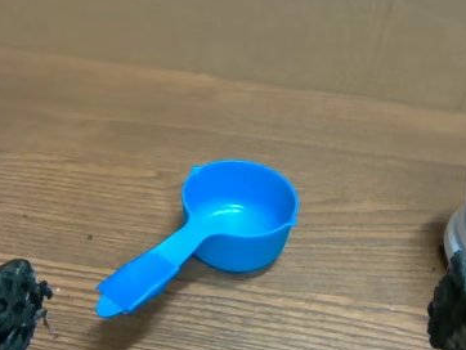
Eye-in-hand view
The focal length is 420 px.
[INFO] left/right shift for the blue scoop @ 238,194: left 0.5 cm
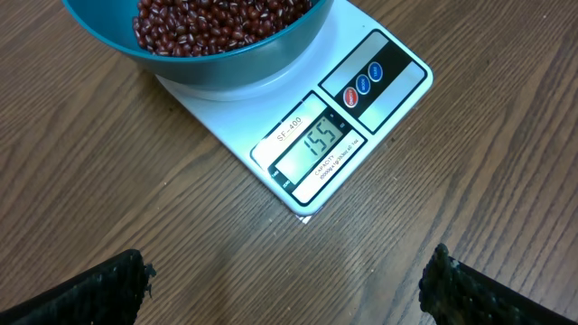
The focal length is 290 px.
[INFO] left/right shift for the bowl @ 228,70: left 3.2 cm
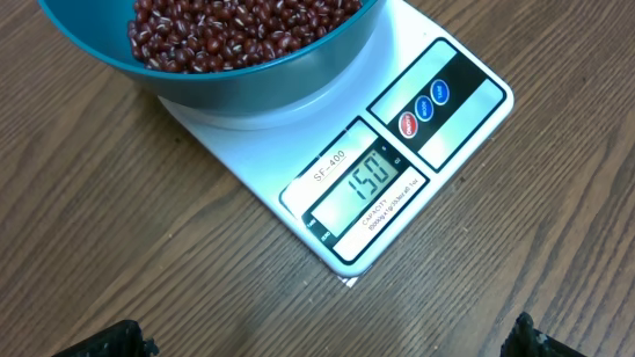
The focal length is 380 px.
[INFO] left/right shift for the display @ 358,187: right 1.6 cm
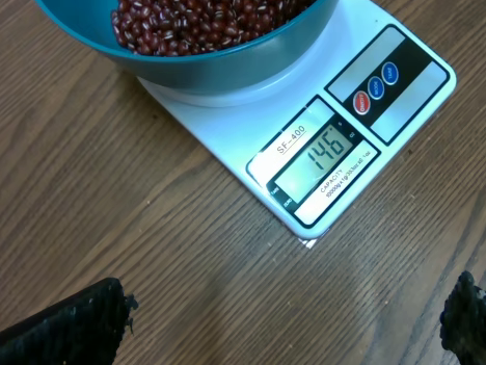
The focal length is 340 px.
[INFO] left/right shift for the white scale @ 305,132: right 0.9 cm
